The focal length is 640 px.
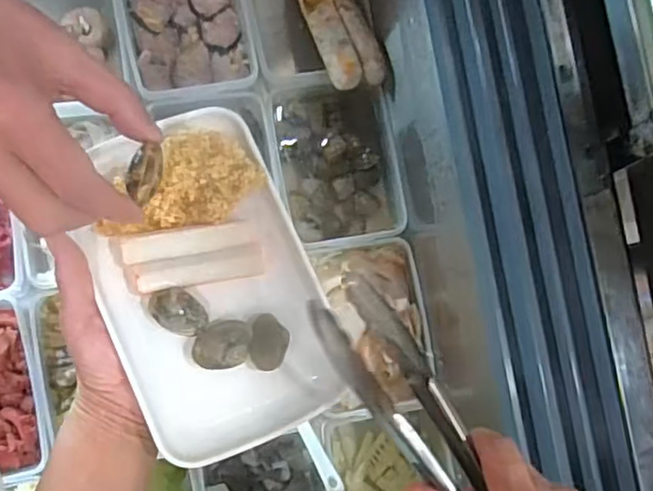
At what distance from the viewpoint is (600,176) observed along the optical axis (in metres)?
0.498

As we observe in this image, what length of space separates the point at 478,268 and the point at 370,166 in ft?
0.746

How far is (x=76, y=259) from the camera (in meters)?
0.371

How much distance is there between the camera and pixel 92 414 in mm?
378

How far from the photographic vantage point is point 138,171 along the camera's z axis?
332mm

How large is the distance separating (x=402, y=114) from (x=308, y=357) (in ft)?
1.139

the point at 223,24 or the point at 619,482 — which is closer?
the point at 619,482

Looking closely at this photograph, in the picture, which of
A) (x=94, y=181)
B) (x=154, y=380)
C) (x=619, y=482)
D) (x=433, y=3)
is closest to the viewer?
(x=94, y=181)

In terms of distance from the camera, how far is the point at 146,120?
33.7 centimetres

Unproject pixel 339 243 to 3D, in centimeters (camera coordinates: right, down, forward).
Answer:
(1.3, -0.1, 67.2)

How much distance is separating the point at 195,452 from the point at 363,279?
337 mm

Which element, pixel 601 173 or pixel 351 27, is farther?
pixel 351 27

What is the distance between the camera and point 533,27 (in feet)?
1.694

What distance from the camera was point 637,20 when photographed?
46.6cm

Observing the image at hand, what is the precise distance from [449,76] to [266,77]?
0.227 meters

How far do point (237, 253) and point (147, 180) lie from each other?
9.9cm

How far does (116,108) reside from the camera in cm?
32.5

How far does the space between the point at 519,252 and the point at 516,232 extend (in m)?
0.017

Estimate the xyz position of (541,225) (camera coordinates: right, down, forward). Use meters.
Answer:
(0.166, -0.015, 0.507)

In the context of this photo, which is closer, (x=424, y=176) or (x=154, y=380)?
(x=154, y=380)

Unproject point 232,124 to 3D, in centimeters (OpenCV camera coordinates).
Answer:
(-6.3, -7.9, 42.6)

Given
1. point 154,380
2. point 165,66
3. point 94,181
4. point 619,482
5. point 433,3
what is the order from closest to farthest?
point 94,181
point 154,380
point 619,482
point 433,3
point 165,66

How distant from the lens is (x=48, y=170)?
293mm
